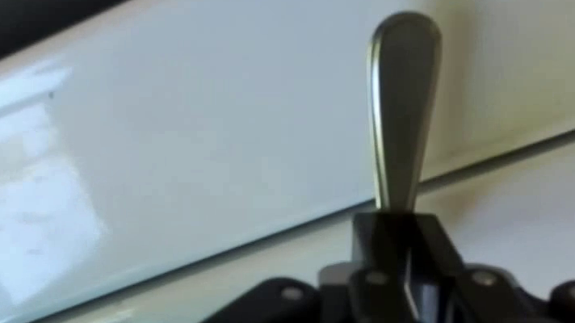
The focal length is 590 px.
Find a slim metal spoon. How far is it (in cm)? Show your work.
Location: (405, 42)
Endpoints: (405, 12), (405, 211)
Apparent size = 211 - 12 = 199 px
Actual size ≈ 5.4 cm
Distance from the camera = focal length · actual size / apparent size = 590 · 5.4 / 199 = 16.0 cm
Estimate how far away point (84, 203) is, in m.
0.191
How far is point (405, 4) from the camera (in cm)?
16.7
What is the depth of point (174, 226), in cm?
19.0
